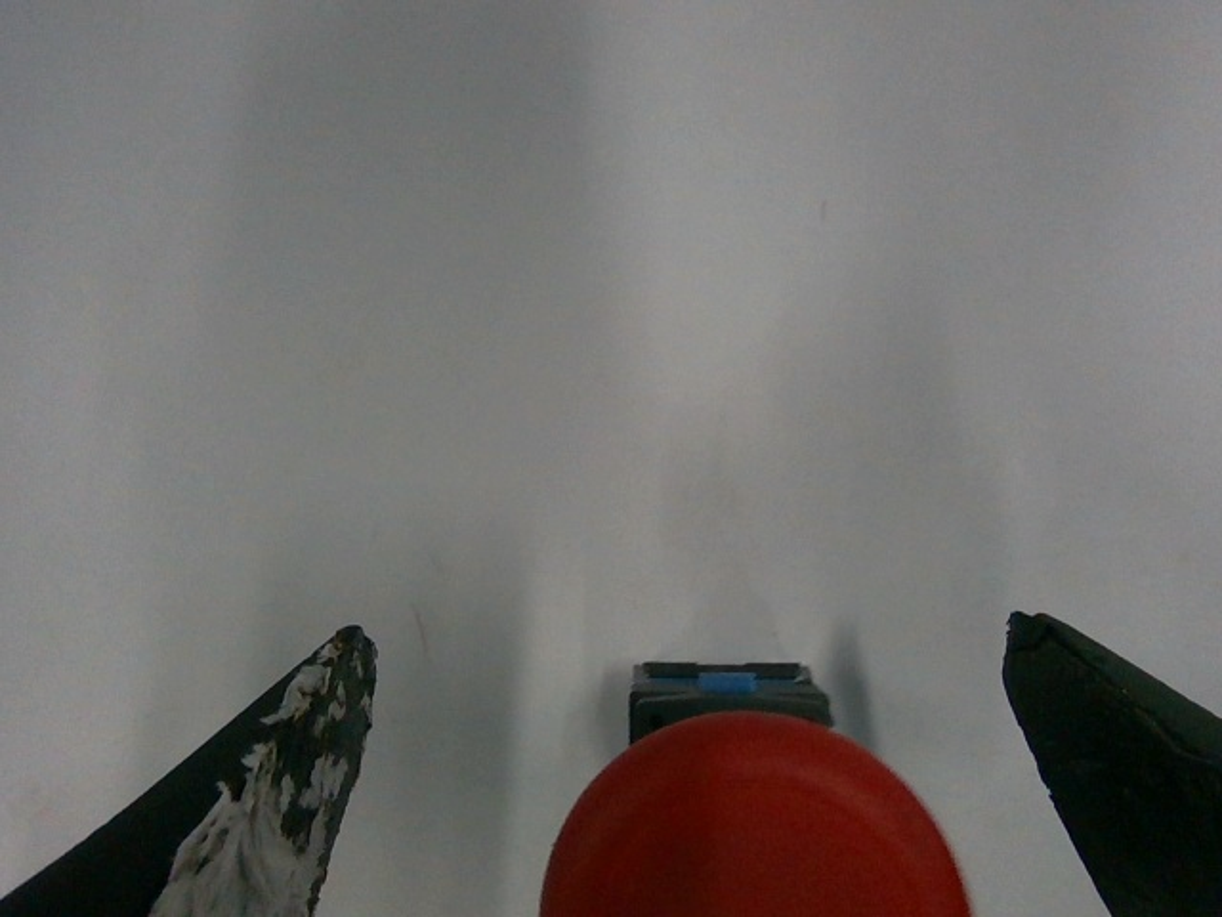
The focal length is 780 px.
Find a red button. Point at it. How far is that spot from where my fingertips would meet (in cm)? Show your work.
Where the fingertips would meet: pixel (696, 651), depth: about 10.0 cm
Red button: pixel (755, 812), depth: about 7.8 cm
Forward = object depth - fingertip depth = 7.8 - 10.0 = -2.2 cm
Right of the fingertips: about 0.4 cm
Down from the fingertips: about 1.1 cm
Total distance = sqrt(forward^2 + right^2 + down^2) = sqrt((-2.2)^2 + 0.4^2 + 1.1^2) = 2.5 cm
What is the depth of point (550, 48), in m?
0.165
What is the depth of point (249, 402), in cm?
15.2
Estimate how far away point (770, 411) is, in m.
0.148
